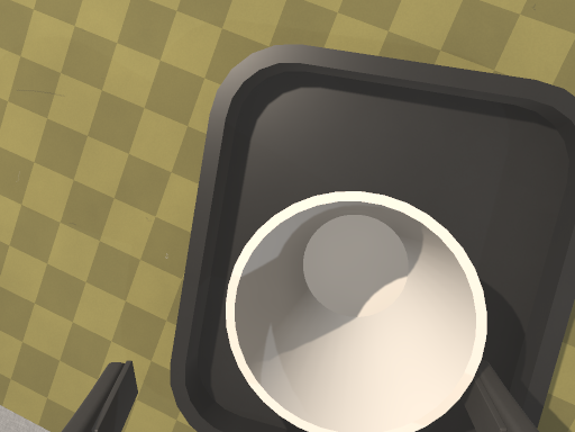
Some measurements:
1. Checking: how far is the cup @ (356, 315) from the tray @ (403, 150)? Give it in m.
0.082 meters
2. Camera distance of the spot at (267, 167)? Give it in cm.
21.6 centimeters
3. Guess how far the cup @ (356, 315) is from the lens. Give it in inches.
8.4 inches
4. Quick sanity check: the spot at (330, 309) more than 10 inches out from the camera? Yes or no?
no
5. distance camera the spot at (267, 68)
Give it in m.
0.196 meters
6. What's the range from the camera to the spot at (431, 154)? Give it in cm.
20.3 centimeters
